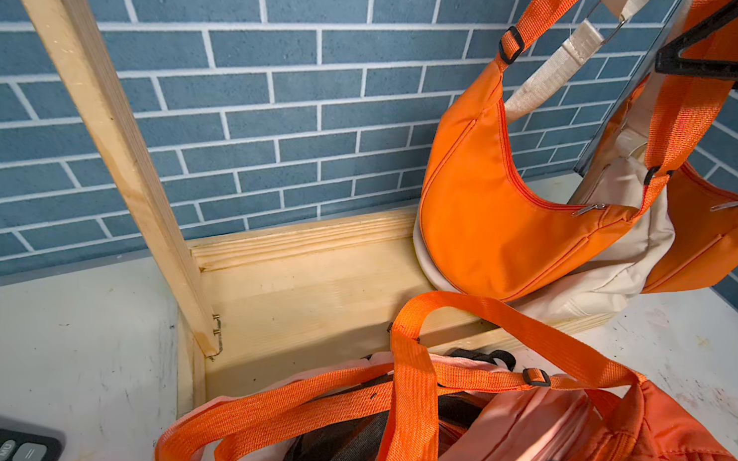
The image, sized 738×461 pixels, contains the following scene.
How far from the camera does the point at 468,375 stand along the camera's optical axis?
27.7cm

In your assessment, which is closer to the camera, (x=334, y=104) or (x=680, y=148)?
(x=680, y=148)

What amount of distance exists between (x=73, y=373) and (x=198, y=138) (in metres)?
0.29

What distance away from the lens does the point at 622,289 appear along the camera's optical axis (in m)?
0.35

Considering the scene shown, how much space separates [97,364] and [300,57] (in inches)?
15.90

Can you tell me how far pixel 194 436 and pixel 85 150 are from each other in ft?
1.11

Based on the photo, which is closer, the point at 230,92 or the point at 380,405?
the point at 380,405

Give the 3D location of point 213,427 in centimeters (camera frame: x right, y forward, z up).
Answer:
(-12.4, 25.1, -14.8)

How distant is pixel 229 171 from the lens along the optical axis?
474 mm

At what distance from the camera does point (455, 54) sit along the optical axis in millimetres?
500

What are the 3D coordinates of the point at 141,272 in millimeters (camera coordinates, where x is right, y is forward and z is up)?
(-308, 453, -55)

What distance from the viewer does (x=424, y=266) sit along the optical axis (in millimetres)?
473

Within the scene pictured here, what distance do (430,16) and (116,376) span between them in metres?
0.54

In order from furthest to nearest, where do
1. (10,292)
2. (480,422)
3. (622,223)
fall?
(10,292) > (622,223) > (480,422)

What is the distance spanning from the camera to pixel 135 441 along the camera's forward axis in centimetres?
31.6

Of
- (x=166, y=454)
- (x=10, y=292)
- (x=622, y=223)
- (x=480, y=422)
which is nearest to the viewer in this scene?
(x=166, y=454)

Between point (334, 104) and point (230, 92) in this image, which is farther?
point (334, 104)

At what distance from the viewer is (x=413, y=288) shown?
1.573 ft

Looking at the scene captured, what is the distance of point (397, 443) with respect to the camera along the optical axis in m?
0.21

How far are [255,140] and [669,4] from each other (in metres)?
0.68

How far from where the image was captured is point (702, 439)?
21.7 centimetres

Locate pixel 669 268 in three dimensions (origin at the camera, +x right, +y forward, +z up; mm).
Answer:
(331, 364, -40)

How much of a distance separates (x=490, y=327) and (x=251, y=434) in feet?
1.05
